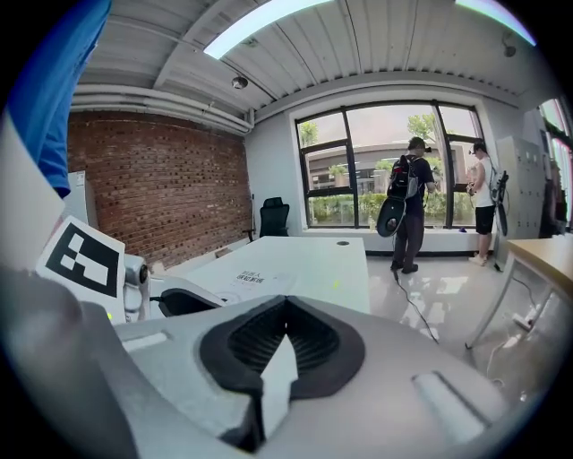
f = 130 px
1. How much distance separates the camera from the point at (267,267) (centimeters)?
45.4 centimeters
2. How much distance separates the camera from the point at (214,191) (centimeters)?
208.5 centimeters
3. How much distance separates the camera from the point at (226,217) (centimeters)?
231.6 centimeters
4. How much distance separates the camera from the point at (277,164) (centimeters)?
242.4 centimeters
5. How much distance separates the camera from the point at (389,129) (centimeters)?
161.9 centimeters
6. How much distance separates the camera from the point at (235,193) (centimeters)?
249.6 centimeters
